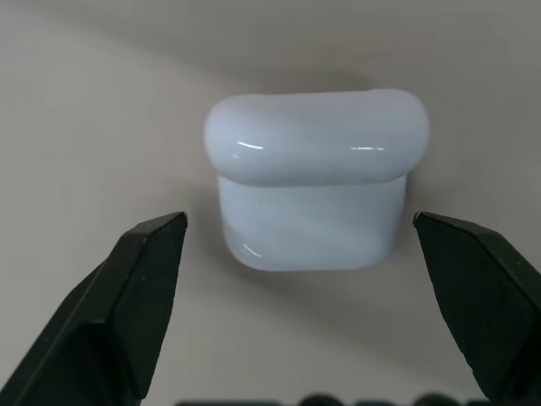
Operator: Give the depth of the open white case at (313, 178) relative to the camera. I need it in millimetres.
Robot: 78 mm.
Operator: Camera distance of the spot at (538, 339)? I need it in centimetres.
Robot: 5.9 cm.
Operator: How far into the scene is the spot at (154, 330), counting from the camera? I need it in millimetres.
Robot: 74 mm.
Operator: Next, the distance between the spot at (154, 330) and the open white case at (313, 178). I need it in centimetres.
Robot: 4.9 cm.
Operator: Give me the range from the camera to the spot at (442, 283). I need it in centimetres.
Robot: 8.9 cm.
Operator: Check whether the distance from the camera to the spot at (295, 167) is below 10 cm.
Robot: Yep.
